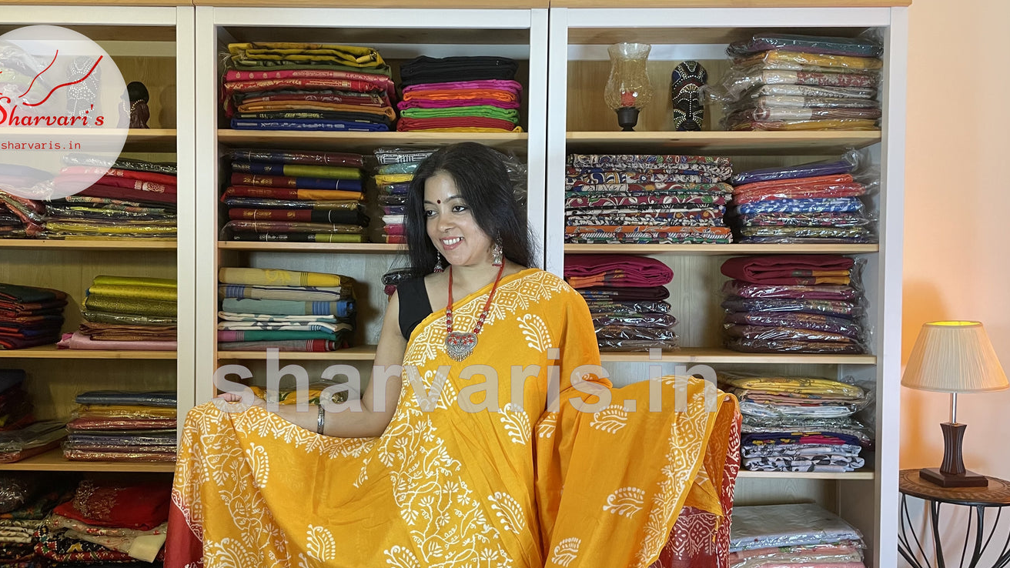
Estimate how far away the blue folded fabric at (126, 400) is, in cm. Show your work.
Endpoints: (75, 398), (177, 399)
Actual size ≈ 32.6 cm
Size in pixels = √((177 - 75)² + (399 - 398)²) = 102 px
Focal length ≈ 800 px
Depth = focal length × actual size / size in pixels = 800 × 32.6 / 102 = 255.7 cm
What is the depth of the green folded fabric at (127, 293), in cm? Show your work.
Endpoints: (87, 289), (177, 295)
Actual size ≈ 28.7 cm
Size in pixels = √((177 - 87)² + (295 - 289)²) = 90 px
Depth = focal length × actual size / size in pixels = 800 × 28.7 / 90 = 255.1 cm
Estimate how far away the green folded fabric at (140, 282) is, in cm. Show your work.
Endpoints: (93, 279), (177, 283)
Actual size ≈ 26.9 cm
Size in pixels = √((177 - 93)² + (283 - 279)²) = 84 px
Depth = focal length × actual size / size in pixels = 800 × 26.9 / 84 = 256.2 cm
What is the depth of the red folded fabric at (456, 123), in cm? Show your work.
Endpoints: (397, 124), (515, 123)
Actual size ≈ 36.3 cm
Size in pixels = √((515 - 397)² + (124 - 123)²) = 118 px
Depth = focal length × actual size / size in pixels = 800 × 36.3 / 118 = 246.1 cm
